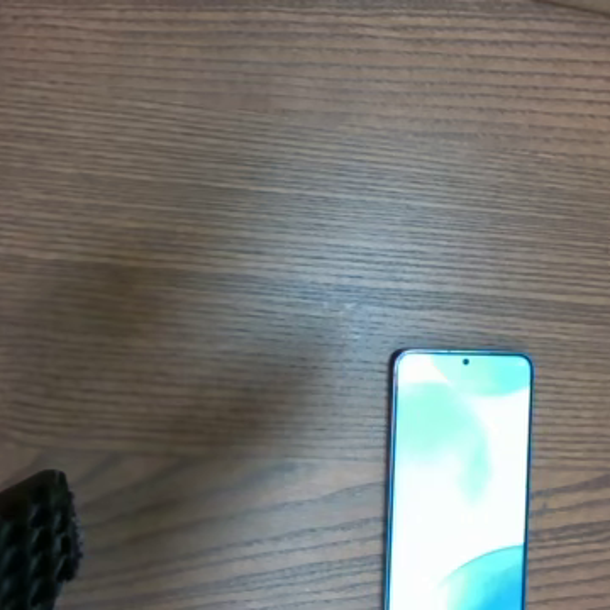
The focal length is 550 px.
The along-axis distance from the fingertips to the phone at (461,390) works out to 162 millimetres.
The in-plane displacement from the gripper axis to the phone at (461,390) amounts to 62 millimetres right and 90 millimetres down.
